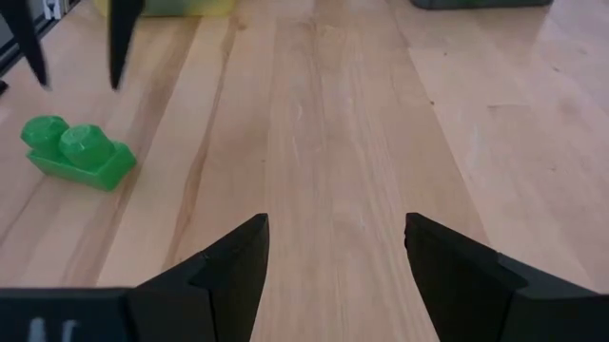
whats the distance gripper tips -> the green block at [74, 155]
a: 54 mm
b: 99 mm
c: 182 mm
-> c
